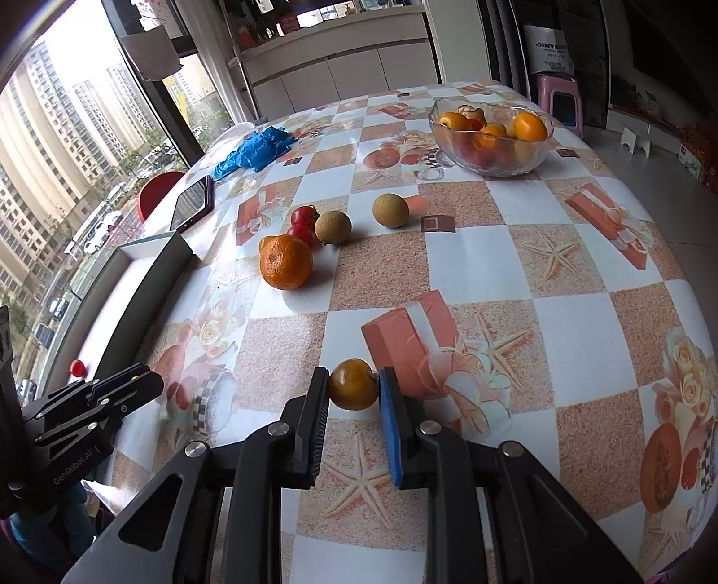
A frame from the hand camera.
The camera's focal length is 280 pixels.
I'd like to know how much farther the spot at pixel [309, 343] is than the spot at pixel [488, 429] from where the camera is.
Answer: 54 mm
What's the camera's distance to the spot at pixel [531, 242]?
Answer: 161 mm
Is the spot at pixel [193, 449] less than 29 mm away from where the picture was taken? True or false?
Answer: false
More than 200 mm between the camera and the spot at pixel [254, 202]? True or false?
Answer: true
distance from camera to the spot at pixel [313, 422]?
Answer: 82 mm
